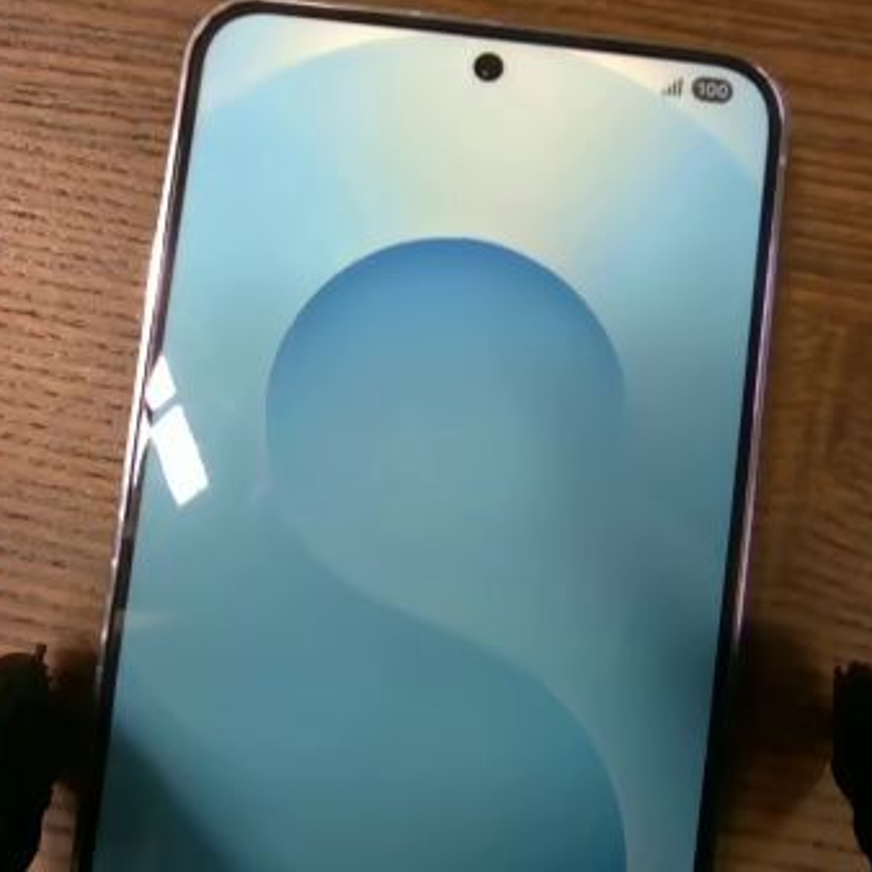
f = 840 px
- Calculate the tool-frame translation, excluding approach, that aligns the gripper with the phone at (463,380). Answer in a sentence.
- The sideways and vertical offset from the gripper's axis to the phone at (463,380) is 1 mm to the right and 32 mm up.
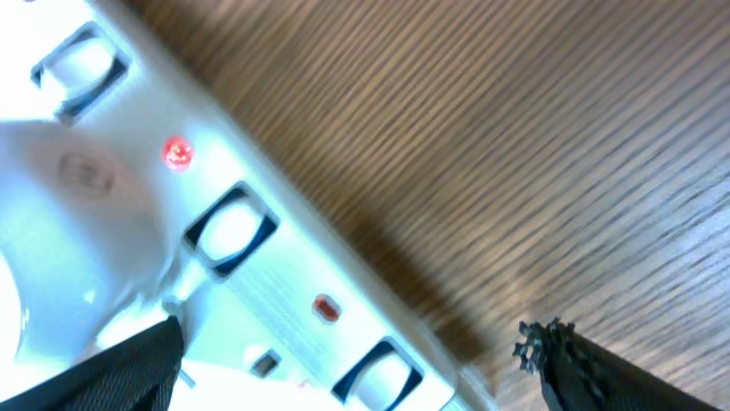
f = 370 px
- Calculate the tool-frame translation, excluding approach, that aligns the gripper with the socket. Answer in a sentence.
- The sideways and vertical offset from the gripper's axis to the socket is 25 mm to the left and 13 mm up.
